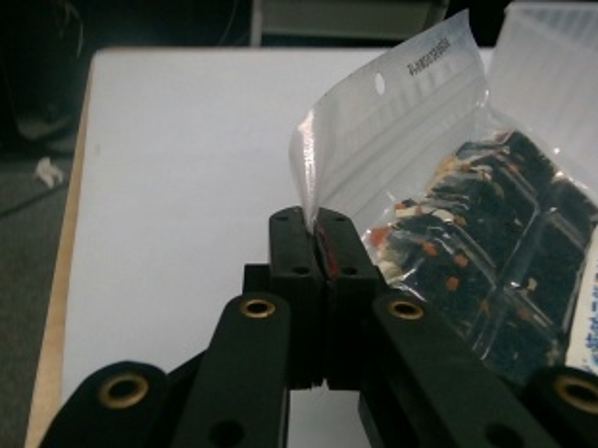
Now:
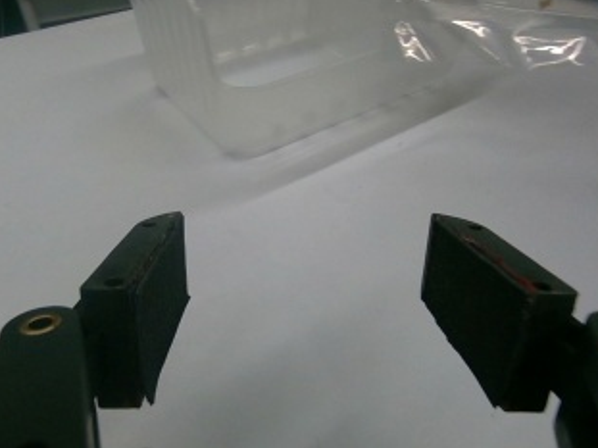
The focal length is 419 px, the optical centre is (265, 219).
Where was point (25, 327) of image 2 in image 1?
on the gripper
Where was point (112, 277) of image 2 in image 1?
on the gripper
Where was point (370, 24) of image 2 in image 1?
out of view
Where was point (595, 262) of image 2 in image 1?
out of view
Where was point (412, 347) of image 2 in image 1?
out of view
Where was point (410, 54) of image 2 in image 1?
out of view
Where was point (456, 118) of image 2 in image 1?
out of view
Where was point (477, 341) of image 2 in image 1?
on the gripper
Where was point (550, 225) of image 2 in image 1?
out of view
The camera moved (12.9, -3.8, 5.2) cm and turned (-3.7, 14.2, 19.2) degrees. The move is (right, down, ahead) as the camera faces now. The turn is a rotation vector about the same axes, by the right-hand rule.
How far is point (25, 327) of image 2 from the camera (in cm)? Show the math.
Match in image 1: it moves with the camera, so can't triangulate
Estimated depth: about 6.6 cm
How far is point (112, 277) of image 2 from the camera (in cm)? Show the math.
Match in image 1: it moves with the camera, so can't triangulate
Estimated depth: about 7.2 cm
